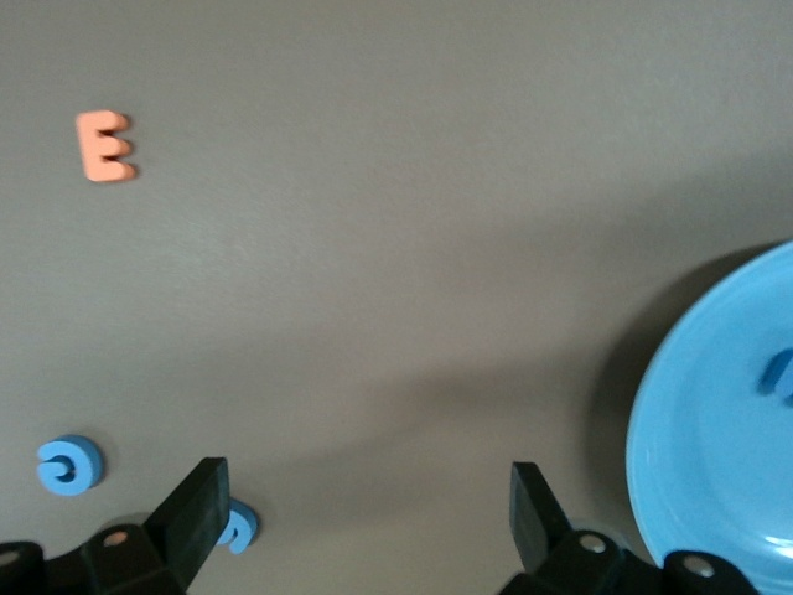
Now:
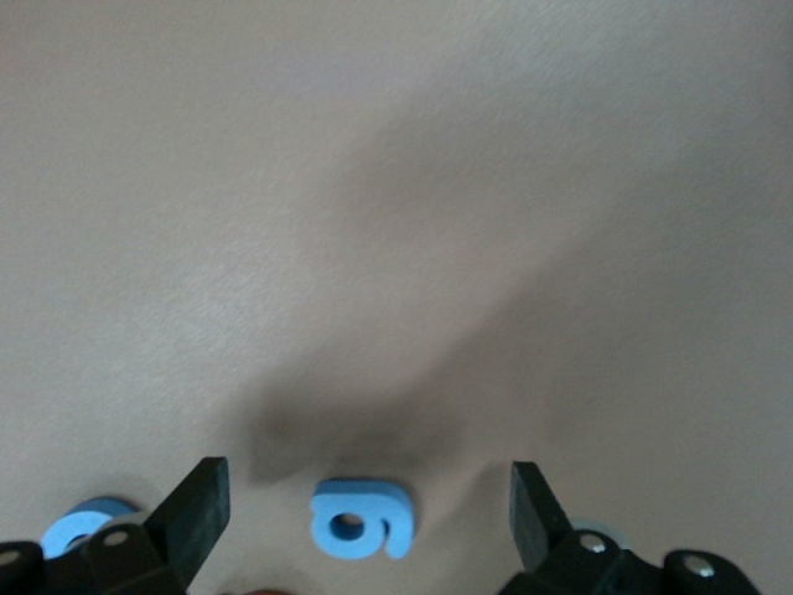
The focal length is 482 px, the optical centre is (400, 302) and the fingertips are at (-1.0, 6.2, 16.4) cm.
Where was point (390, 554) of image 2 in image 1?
[232, 548]
